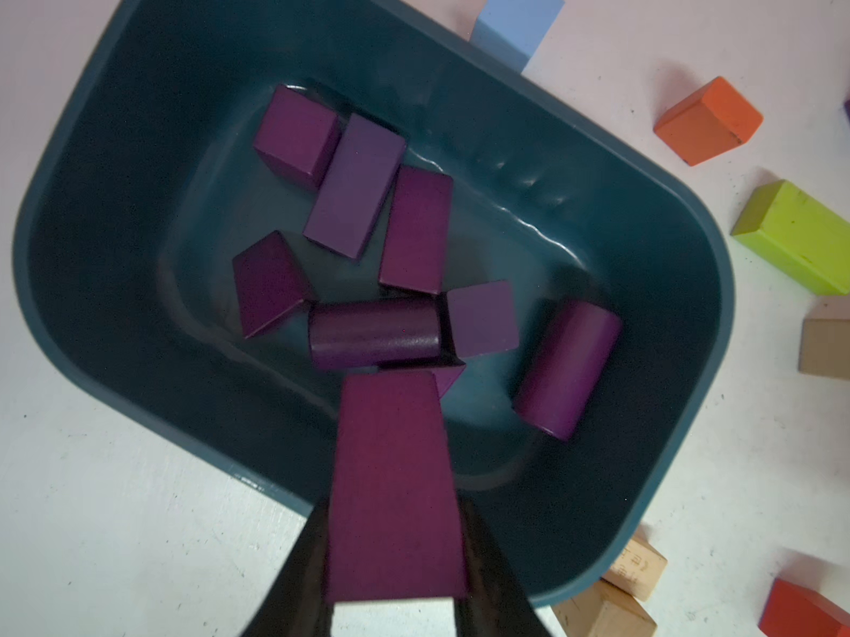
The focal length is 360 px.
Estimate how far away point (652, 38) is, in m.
0.195
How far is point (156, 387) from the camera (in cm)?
13.8
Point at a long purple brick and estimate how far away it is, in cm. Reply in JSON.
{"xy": [393, 523], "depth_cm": 8.0}
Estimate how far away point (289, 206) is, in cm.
18.6
